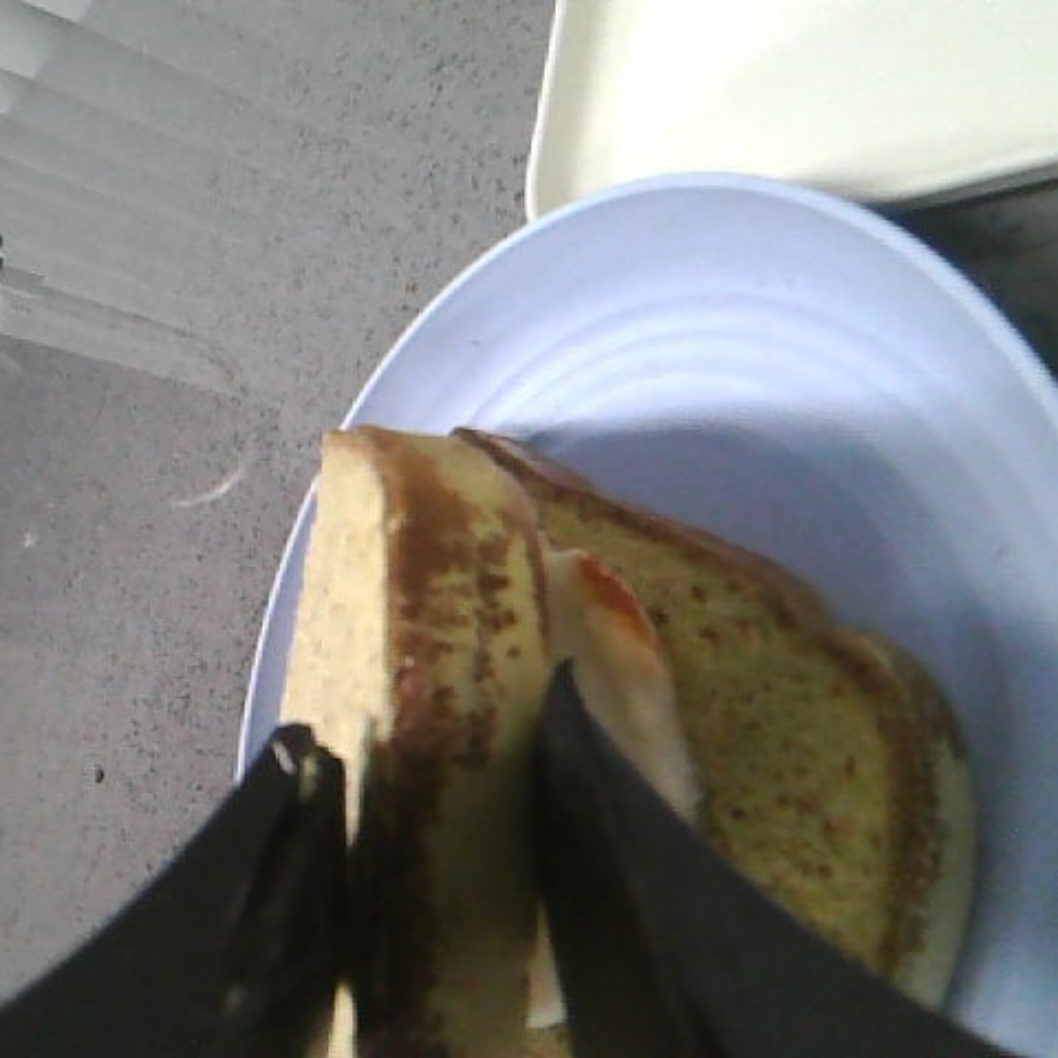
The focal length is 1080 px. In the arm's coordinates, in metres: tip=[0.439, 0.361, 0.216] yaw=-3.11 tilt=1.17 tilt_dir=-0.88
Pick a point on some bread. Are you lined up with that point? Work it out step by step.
Bread: at (823, 739)
Going straight down, the gripper lands at: (829, 849)
Error right in the image ≈ 0.001 m
Error up in the image ≈ 0.015 m
Image right, in the arm's axes = (cos(yaw), sin(yaw)) = (cos(-3.11), sin(-3.11)) = (-1.000, -0.032)
Image up, in the arm's axes = (-sin(yaw), cos(yaw)) = (0.032, -1.000)
Move = error right × image right + error up × image up = 0.001 × (-1.000, -0.032) + 0.015 × (0.032, -1.000) = (-0.001, -0.015) m
Goal = tip + move = (0.439, 0.361) + (-0.001, -0.015) = (0.438, 0.346) m
Length of the move = √((-0.001)² + (-0.015)²) = 0.015 m
Lined up (within 0.02 m)? 0.015 < 0.02, so yes
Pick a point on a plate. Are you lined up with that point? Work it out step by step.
Plate: at (754, 358)
Going straight down, the gripper lands at: (829, 849)
Error right in the image ≈ -0.008 m
Error up in the image ≈ 0.089 m
Image right, in the arm's axes = (cos(yaw), sin(yaw)) = (cos(-3.11), sin(-3.11)) = (-1.000, -0.032)
Image up, in the arm's axes = (-sin(yaw), cos(yaw)) = (0.032, -1.000)
Move = error right × image right + error up × image up = -0.008 × (-1.000, -0.032) + 0.089 × (0.032, -1.000) = (0.011, -0.089) m
Goal = tip + move = (0.439, 0.361) + (0.011, -0.089) = (0.450, 0.272) m
Length of the move = √(0.011² + (-0.089)²) = 0.090 m
Lined up (within 0.02 m)? 0.090 ≥ 0.02, so no
